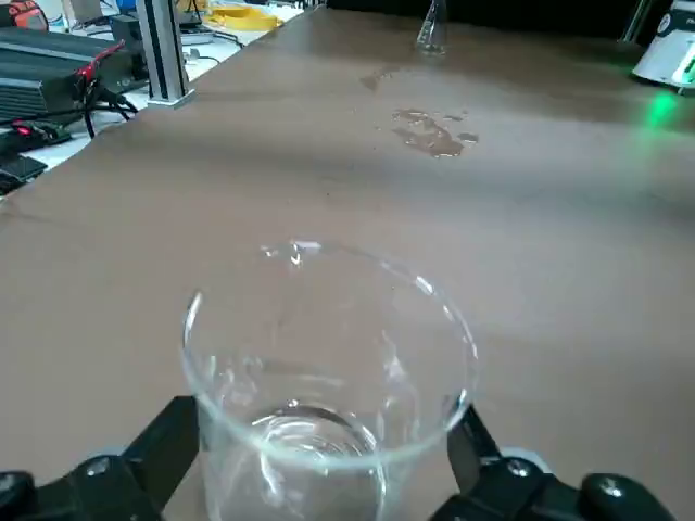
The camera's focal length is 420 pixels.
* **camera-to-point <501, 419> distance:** 250 millimeters
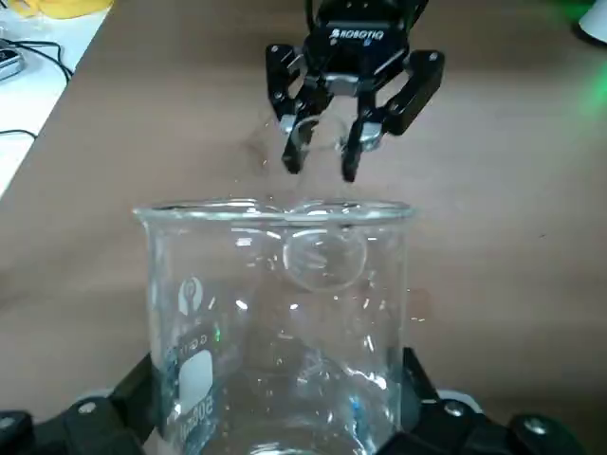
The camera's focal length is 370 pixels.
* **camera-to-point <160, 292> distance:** 209 millimeters
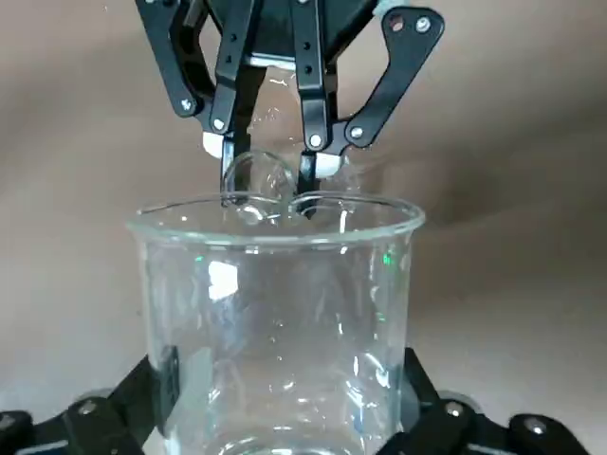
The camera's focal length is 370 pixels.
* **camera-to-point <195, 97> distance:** 175 millimeters
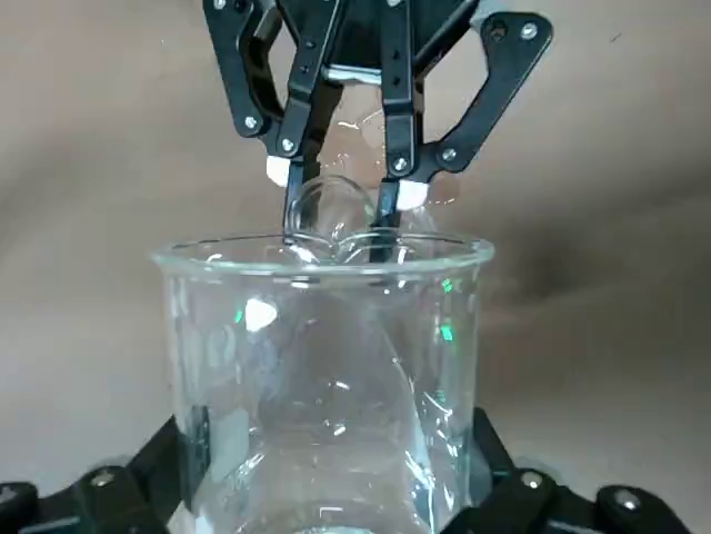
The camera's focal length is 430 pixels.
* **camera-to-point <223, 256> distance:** 253 millimeters
